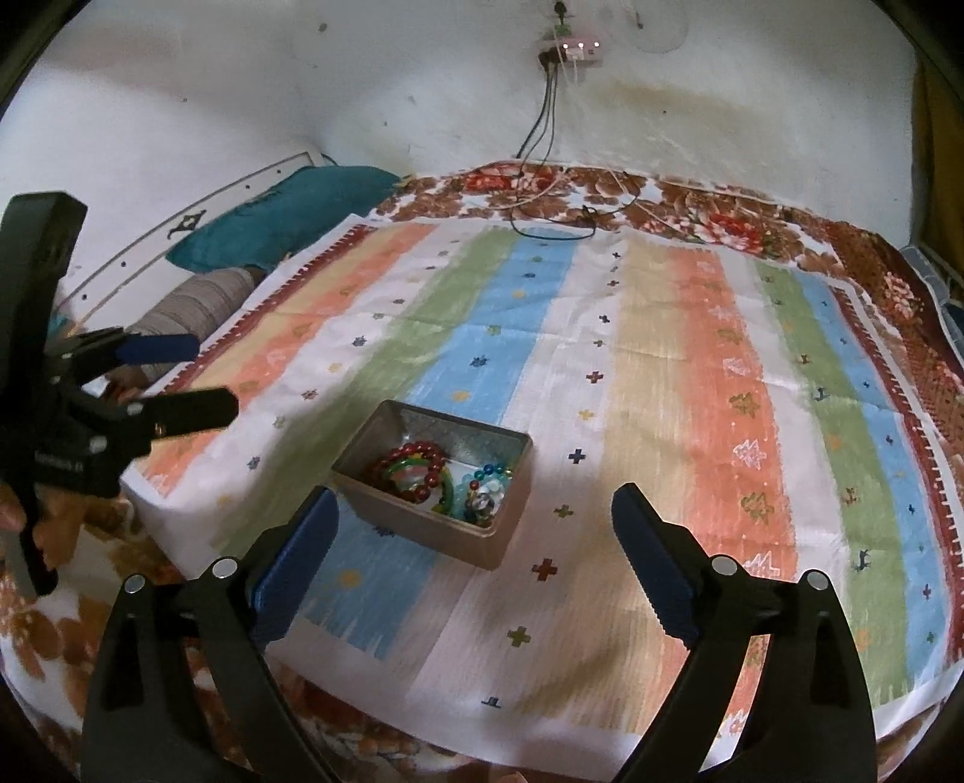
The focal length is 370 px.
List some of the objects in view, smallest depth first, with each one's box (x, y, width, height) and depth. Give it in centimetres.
- green bangle: [433, 467, 21, 49], 31.4 cm
- red bead bracelet: [371, 441, 77, 62], 33.9 cm
- brown plastic container: [333, 401, 200, 169], 34.6 cm
- teal pillow: [167, 166, 232, 107], 80.1 cm

